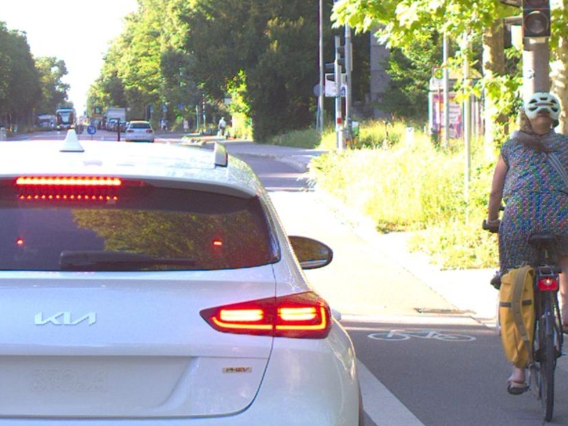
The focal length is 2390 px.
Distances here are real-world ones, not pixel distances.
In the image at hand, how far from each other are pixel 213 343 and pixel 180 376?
0.14 metres

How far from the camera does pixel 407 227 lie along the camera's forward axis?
33.0m

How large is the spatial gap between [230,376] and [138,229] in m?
0.50

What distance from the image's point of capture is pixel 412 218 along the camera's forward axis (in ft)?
110

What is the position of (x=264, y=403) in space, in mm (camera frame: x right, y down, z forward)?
(-57, 540, 6835)

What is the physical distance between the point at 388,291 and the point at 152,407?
15717 millimetres

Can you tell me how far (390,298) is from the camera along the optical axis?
70.9 ft

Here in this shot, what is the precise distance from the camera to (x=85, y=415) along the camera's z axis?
676 cm

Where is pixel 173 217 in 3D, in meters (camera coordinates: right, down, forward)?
(-0.33, 0.01, 7.15)

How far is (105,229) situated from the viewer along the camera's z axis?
6.91 meters

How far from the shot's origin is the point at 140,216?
23.0 feet

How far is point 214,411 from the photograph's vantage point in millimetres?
6769

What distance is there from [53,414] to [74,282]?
0.38 metres

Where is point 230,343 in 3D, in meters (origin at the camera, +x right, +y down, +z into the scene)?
(-0.15, 0.37, 6.80)

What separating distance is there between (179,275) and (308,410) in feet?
1.76

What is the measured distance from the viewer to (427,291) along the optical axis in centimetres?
2274

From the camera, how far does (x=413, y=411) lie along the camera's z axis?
13.2 meters
